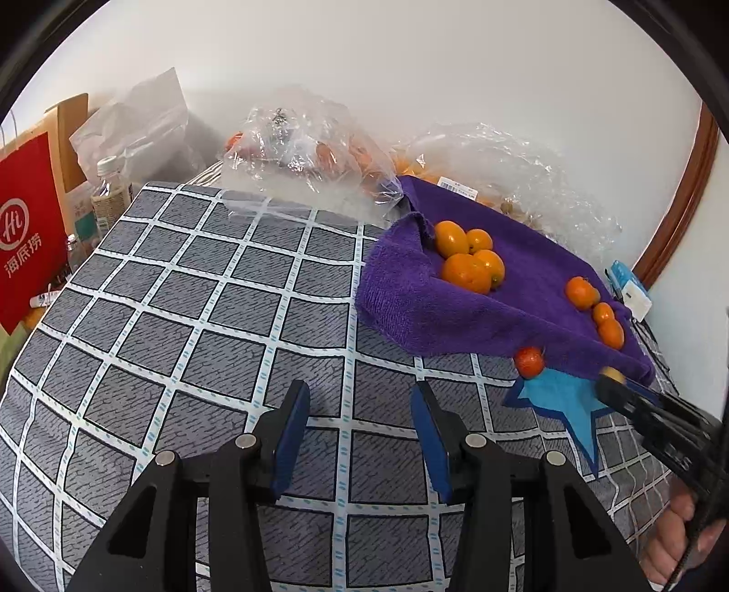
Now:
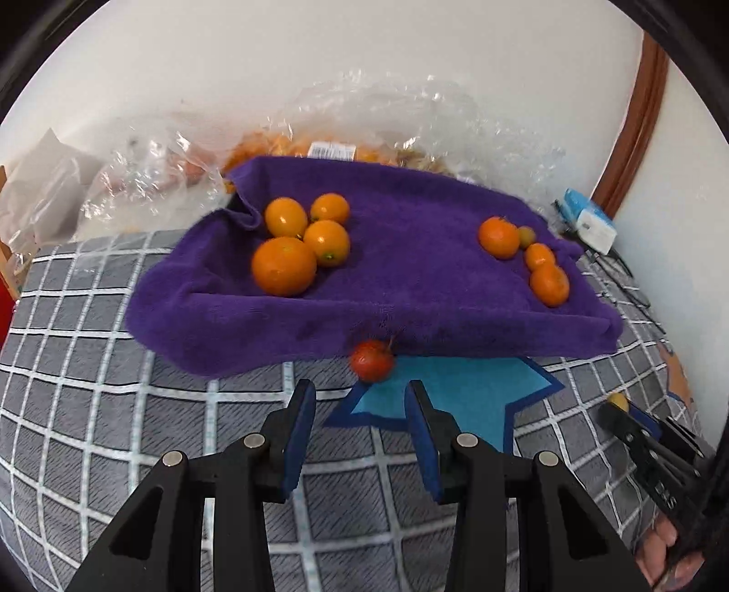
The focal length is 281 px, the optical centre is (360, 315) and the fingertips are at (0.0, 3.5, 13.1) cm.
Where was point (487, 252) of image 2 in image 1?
[571, 303]
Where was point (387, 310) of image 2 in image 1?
[550, 326]
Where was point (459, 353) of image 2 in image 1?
[567, 370]
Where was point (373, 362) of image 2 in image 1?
[537, 362]
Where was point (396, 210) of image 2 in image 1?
[508, 255]
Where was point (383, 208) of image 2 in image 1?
[501, 251]
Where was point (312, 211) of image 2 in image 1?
[467, 239]
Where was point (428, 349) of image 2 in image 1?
[555, 362]
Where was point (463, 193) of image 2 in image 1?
[552, 252]
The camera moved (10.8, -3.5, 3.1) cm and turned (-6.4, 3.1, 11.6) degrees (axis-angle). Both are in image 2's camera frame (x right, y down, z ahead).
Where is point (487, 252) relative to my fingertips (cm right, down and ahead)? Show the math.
In image 1: (571, 303)
Lens distortion: too large to triangulate
Depth: about 24.7 cm
Right of the camera: about 12.3 cm
Down from the camera: about -6.2 cm
Offset = (right, down, depth) - fingertips = (12.3, -6.2, 24.7) - (0.0, 3.5, 13.1) = (12.3, -9.7, 11.6) cm
Between the fingers? no
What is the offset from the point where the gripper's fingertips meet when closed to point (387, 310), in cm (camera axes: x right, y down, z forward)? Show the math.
In image 1: (550, 326)
Lens distortion: too large to triangulate
Depth: about 13.8 cm
Right of the camera = (x - centre x) * depth / focal length = (387 - 360) * 13.8 / 281 = 1.3 cm
Down from the camera = (y - centre y) * depth / focal length = (310 - 315) * 13.8 / 281 = -0.2 cm
Offset = (right, down, depth) - fingertips = (1.3, -0.2, 13.8) - (0.0, 3.5, 13.1) = (1.3, -3.7, 0.7) cm
Between the fingers? no
